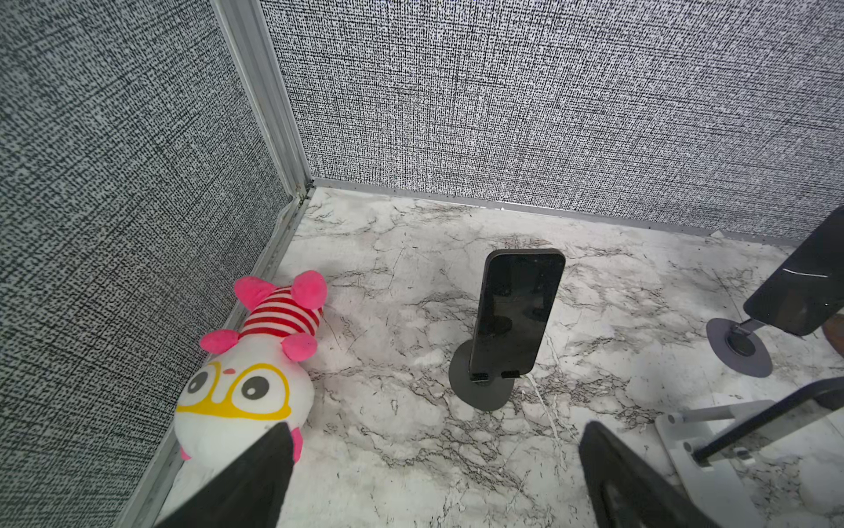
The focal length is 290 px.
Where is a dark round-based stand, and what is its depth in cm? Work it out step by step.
Location: (740, 349)
Opposite edges: (738, 371), (740, 323)
Span in pixels = √((740 - 738)² + (371 - 323)²) = 48 px
Physical span ≈ 6.8 cm
Depth = focal length × physical span / span in pixels = 290 × 6.8 / 48 = 41.1 cm
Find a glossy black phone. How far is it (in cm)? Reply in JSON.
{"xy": [783, 305], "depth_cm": 36.8}
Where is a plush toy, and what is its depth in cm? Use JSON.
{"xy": [250, 391], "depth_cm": 27.3}
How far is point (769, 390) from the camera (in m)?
0.40
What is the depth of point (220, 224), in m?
0.42
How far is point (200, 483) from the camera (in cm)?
29.9
